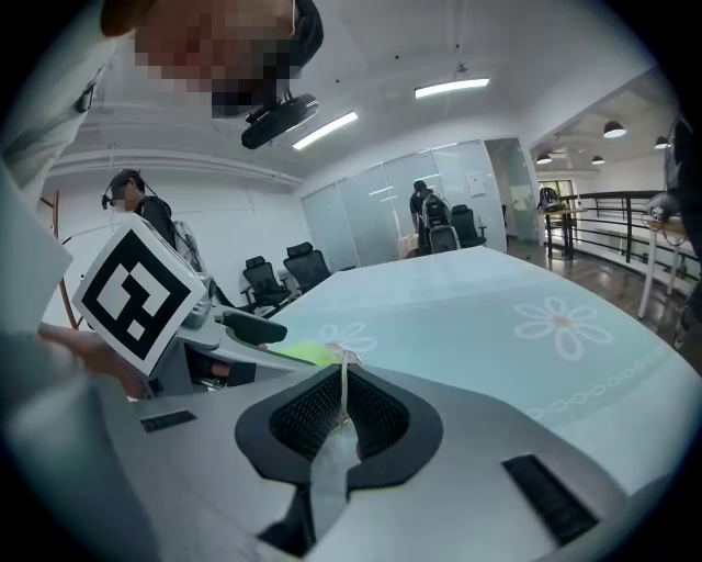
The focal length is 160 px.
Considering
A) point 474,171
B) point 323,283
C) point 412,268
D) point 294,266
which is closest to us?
point 412,268

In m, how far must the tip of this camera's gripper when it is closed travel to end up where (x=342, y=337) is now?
0.221

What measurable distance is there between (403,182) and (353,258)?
76.32 inches

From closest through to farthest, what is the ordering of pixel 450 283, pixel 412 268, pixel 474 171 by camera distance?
pixel 450 283 < pixel 412 268 < pixel 474 171

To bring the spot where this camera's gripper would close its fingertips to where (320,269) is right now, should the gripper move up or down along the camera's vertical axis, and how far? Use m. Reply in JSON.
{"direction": "up", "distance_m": 0.172}

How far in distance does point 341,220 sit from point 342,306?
345.0 cm

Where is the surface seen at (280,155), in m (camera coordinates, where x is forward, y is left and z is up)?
(3.143, 1.634, 2.885)

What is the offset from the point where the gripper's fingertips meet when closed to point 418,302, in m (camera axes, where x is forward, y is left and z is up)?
(0.259, -0.165, -0.001)

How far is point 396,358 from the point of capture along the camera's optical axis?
0.222 m

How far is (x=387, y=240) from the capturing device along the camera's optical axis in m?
3.400

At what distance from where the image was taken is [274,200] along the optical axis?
329.0 centimetres

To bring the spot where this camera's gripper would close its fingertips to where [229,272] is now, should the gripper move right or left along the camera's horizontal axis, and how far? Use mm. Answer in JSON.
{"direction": "left", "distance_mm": 1920}

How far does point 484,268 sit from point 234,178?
3.846 m

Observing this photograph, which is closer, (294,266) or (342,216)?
(294,266)

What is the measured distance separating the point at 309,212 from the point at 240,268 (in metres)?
2.158

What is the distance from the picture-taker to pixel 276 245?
3.189m

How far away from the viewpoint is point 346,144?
307.7 centimetres

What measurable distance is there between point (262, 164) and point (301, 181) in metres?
0.969

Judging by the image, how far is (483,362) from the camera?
0.514 feet

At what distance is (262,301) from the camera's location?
2322 mm

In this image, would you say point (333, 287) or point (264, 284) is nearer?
point (333, 287)

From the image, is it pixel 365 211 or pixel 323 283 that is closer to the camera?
pixel 323 283

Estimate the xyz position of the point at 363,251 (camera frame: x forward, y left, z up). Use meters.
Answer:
(3.644, -0.293, 0.610)

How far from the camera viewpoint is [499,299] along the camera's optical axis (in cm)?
25.7

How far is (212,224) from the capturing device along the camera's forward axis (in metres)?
2.122

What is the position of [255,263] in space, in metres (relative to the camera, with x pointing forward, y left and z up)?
(2.531, 1.595, 0.255)

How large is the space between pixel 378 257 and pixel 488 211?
8.116ft
